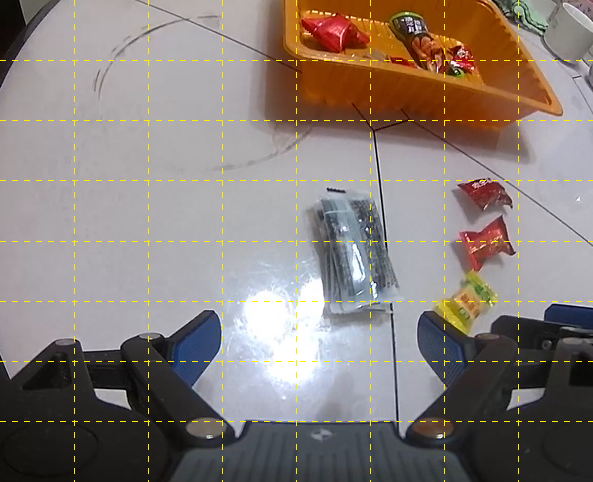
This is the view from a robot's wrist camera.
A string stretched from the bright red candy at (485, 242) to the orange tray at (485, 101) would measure 13.7 cm.
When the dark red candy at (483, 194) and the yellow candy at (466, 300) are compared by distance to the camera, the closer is the yellow candy.
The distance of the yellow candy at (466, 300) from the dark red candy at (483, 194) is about 10.1 cm.
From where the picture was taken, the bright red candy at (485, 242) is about 27.3 cm away.
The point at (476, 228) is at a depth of 30.0 cm.
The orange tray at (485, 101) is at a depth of 30.8 cm.
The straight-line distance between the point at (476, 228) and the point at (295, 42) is 20.9 cm.
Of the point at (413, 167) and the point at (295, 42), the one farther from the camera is the point at (413, 167).
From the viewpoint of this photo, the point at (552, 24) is 46.9 cm away.
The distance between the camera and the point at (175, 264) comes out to 24.7 cm.
